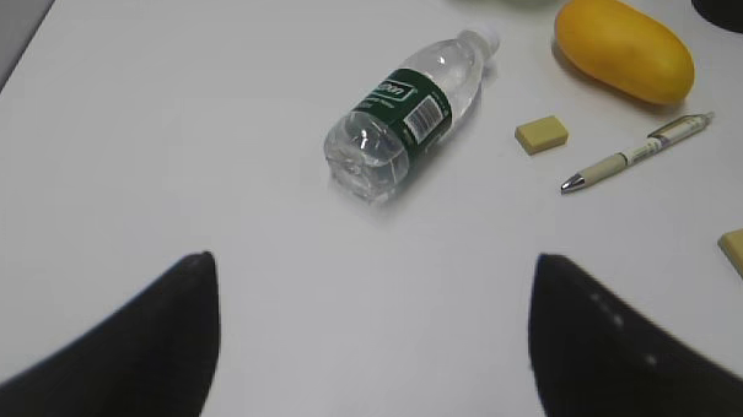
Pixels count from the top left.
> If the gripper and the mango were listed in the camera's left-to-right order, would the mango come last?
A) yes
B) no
A
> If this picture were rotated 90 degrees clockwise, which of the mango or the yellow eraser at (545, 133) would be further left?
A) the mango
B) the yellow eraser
B
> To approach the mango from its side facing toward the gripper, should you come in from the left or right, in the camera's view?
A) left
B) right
A
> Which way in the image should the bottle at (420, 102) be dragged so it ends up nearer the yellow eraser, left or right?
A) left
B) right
B
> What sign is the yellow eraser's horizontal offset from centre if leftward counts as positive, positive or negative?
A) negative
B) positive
A
